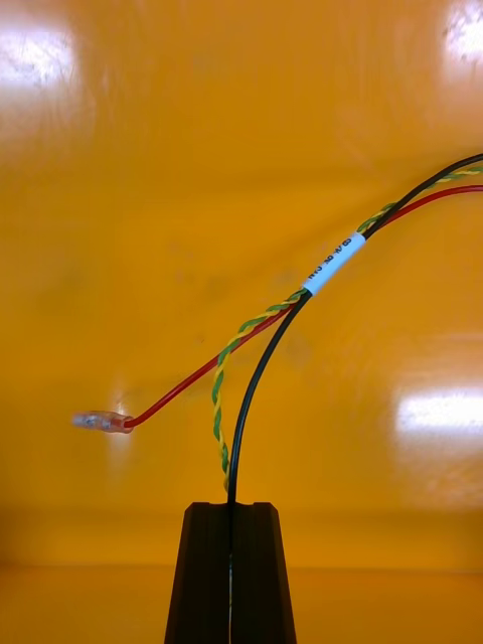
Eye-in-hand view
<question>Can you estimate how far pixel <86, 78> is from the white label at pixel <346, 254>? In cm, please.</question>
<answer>9.5 centimeters</answer>
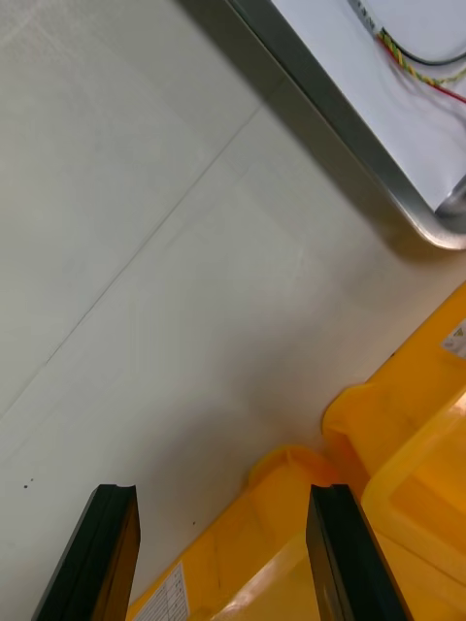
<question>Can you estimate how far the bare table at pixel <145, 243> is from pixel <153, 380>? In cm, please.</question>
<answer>7.8 centimeters</answer>
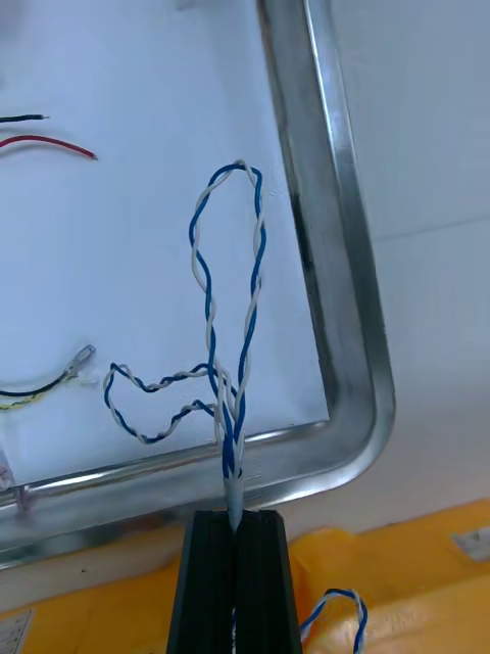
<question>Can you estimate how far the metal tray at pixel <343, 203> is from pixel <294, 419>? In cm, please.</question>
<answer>11.2 centimeters</answer>
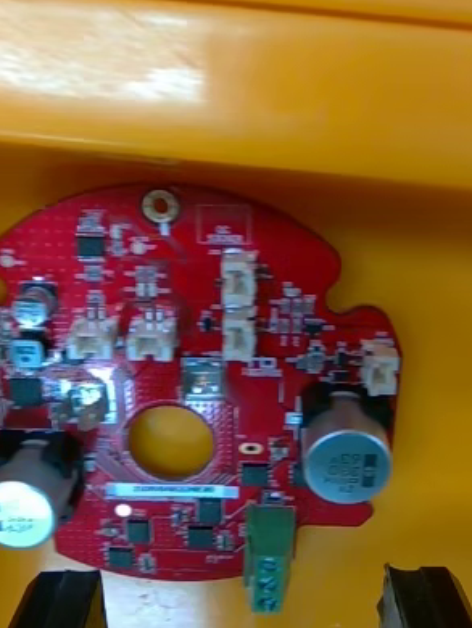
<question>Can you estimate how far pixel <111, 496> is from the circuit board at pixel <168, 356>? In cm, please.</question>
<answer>4.1 centimeters</answer>
